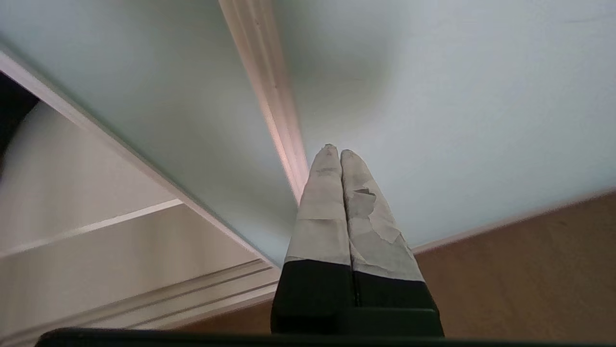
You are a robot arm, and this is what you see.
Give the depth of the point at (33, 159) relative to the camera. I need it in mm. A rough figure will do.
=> 494
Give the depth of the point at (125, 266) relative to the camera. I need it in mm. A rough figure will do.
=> 859
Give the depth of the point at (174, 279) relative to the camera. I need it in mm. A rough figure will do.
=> 831
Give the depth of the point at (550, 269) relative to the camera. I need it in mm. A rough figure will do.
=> 771
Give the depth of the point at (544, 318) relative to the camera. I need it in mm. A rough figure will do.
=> 653
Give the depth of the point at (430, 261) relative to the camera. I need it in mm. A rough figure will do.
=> 847
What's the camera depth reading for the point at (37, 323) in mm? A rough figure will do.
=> 810
